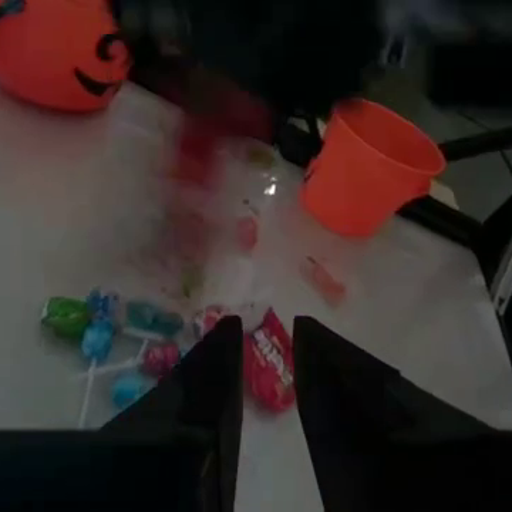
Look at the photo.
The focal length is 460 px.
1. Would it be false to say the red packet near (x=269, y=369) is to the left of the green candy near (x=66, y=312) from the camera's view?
yes
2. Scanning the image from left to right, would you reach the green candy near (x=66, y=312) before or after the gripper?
before
